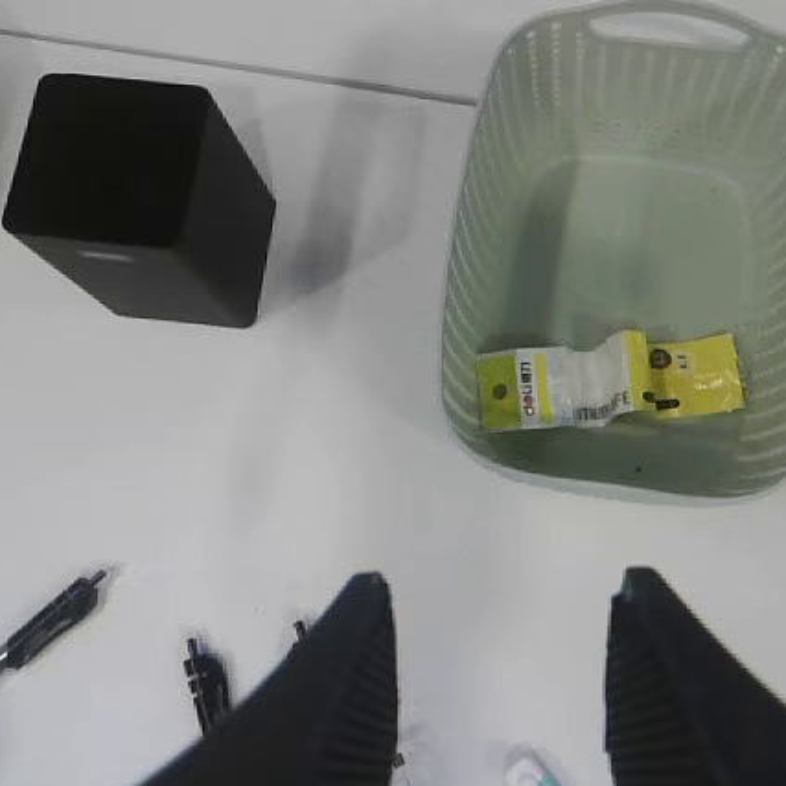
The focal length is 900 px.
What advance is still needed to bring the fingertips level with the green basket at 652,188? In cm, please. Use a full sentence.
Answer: The remaining forward travel before the fingers are even with the green basket at 652,188 is 37.2 centimetres.
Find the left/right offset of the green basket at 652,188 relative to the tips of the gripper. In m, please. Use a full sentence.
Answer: The TCP must translate sideways to align with the green basket at 652,188, by 0.088 metres to the right.
